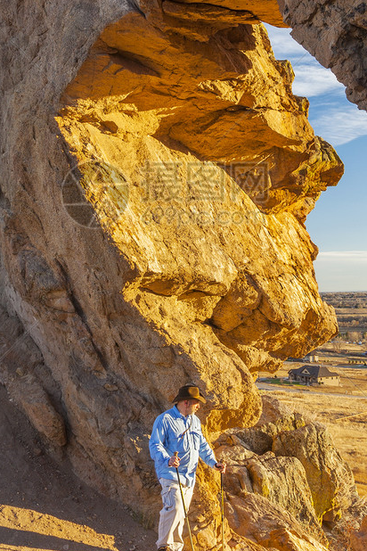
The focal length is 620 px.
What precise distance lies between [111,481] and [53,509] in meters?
0.74

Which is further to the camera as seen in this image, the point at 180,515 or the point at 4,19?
the point at 4,19

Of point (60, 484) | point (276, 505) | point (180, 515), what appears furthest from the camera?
point (276, 505)

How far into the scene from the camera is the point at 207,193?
919 cm

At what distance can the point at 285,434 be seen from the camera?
442 inches

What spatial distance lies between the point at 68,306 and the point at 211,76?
352 centimetres

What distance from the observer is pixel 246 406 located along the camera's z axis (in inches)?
324

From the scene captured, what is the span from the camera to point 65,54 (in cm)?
716

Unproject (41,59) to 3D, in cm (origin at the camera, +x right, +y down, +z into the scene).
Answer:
(-184, -280, 765)

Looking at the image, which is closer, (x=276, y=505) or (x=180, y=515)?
(x=180, y=515)

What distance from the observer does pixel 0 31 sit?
8.35 metres

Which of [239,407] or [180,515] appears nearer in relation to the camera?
[180,515]

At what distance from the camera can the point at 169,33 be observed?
6922mm

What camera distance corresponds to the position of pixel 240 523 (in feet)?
27.3

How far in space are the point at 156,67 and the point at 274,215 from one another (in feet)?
12.7

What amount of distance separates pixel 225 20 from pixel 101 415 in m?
4.98

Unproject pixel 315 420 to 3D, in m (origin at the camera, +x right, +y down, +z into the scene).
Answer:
(2.50, 2.68, 12.23)

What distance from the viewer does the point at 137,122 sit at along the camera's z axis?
843 centimetres

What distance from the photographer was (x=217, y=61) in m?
7.80

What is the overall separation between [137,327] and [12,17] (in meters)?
4.63

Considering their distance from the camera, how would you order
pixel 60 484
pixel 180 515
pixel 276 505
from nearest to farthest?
pixel 180 515, pixel 60 484, pixel 276 505

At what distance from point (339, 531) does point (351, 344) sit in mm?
43073

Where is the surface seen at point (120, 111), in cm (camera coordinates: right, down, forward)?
(-85, -222, 807)
